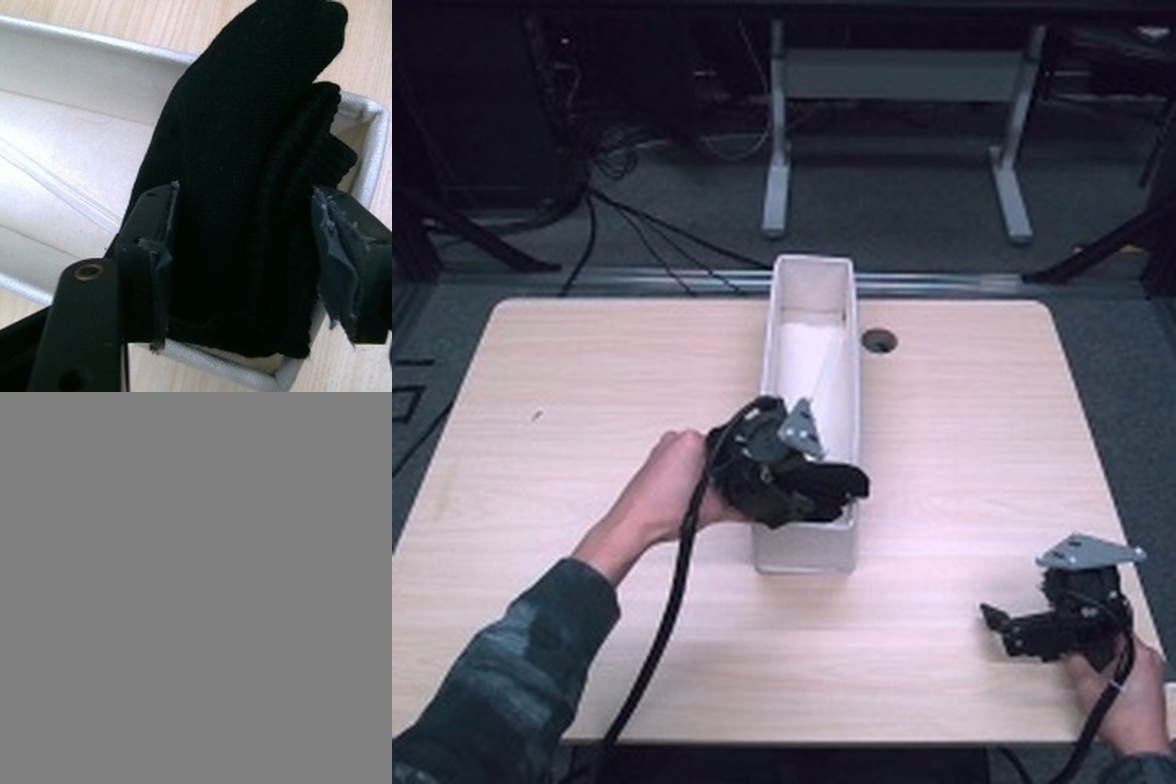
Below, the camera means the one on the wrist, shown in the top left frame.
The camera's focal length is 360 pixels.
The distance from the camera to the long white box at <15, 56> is 0.202 m.
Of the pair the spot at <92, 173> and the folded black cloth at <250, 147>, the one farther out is the spot at <92, 173>.
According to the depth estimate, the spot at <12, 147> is 0.268 m from the camera.
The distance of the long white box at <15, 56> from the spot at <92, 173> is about 0.083 m.
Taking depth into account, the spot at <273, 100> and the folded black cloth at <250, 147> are 0.013 m apart.
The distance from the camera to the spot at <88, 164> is 0.250 m.
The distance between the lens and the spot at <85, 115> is 0.257 m.
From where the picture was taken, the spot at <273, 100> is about 0.090 m away.
